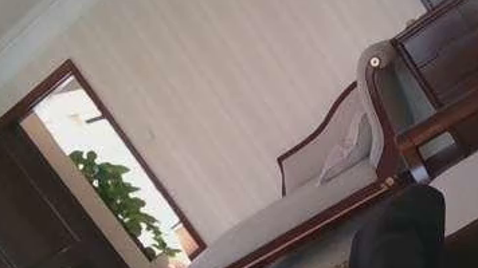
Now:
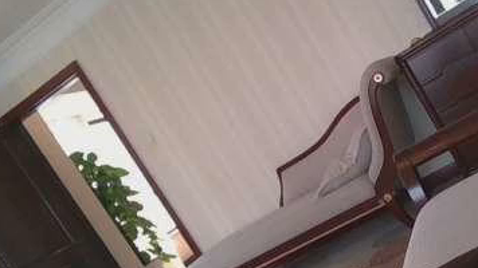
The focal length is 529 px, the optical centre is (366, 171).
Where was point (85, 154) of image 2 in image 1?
[84, 153]
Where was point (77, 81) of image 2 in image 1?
[72, 79]
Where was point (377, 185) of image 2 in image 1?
[379, 169]
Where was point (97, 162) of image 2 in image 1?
[97, 161]
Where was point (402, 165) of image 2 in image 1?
[404, 146]
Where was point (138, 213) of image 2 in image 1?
[141, 209]
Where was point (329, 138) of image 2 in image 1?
[329, 125]
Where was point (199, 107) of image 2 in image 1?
[196, 100]
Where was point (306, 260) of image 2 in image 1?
[311, 248]
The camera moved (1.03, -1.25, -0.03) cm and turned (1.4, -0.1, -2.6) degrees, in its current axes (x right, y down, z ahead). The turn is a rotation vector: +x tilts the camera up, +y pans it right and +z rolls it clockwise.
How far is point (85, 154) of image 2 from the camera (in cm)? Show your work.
Match in image 1: (84, 153)
Lens distortion: small
Without the rotation = (84, 153) rotated by (-1.4, 0.1, 2.6) degrees = (86, 153)
Disparity in x = 86 - 85 = 1 px, too small to triangulate
Estimated depth ≈ 413.4 cm
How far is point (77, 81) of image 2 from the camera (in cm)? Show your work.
Match in image 1: (72, 79)
Lens distortion: small
Without the rotation = (72, 79) rotated by (-1.4, 0.1, 2.6) degrees = (79, 79)
Disparity in x = 79 - 77 = 2 px, too small to triangulate
Estimated depth ≈ 390.7 cm
